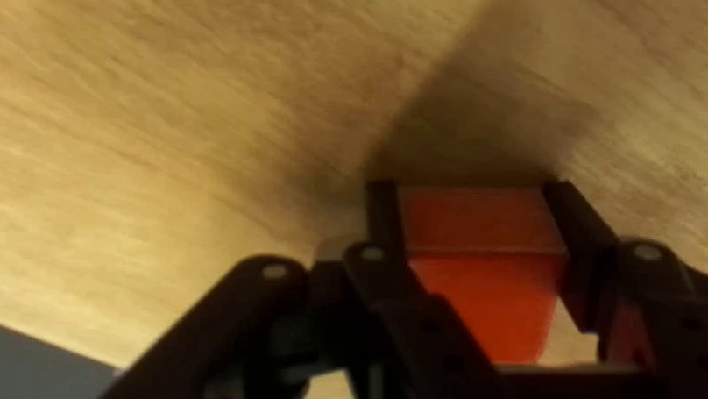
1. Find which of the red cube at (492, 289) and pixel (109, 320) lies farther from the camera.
I think pixel (109, 320).
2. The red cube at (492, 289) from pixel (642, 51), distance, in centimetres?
It comes to 6.5 centimetres.
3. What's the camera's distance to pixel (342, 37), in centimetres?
It's 14.5 centimetres away.
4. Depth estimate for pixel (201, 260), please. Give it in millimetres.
It's about 182 millimetres away.
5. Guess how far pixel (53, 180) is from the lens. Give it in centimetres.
Depth: 16.7 centimetres.
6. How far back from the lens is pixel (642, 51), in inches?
Looks like 5.7 inches.
